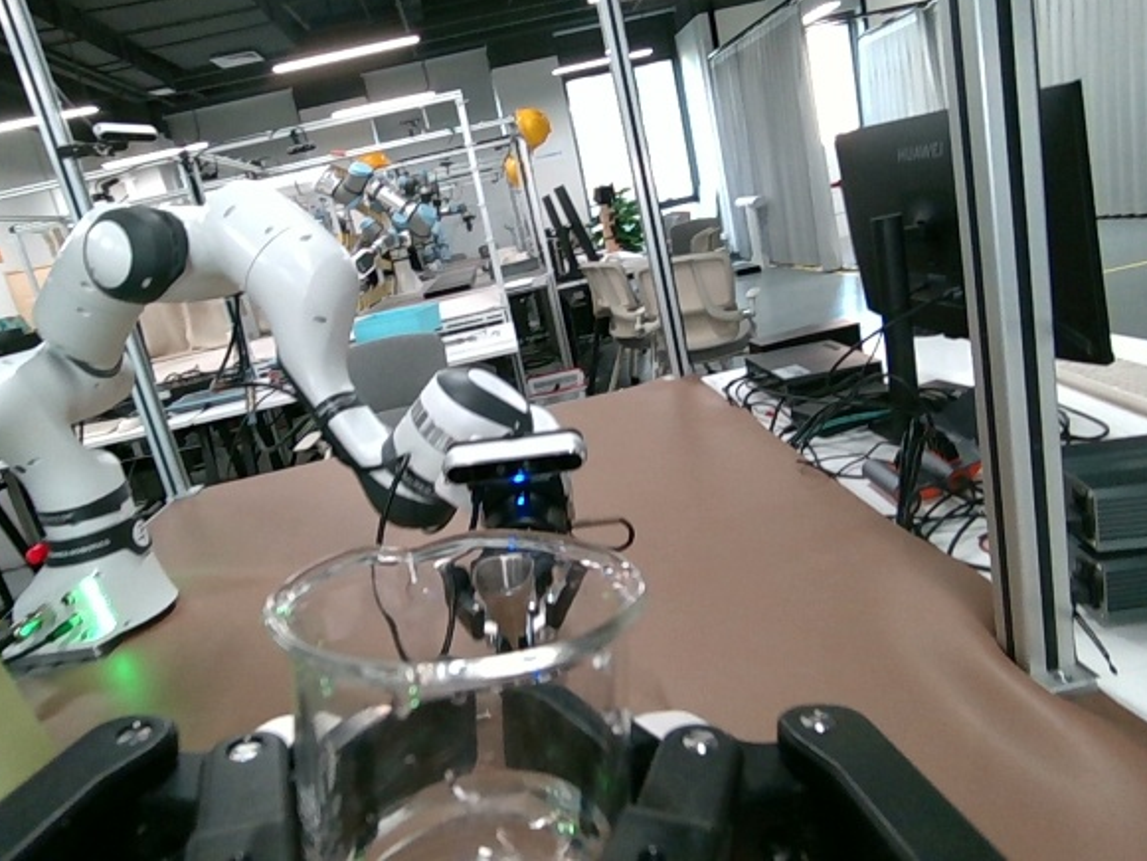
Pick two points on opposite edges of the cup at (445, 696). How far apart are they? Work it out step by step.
Real size ~ 4.6 cm
Endpoints: (297, 696), (623, 696)
Apparent size = 623 - 297 = 326 px
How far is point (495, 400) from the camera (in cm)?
69.7
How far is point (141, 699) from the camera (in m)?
0.857
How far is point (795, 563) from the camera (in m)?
0.843
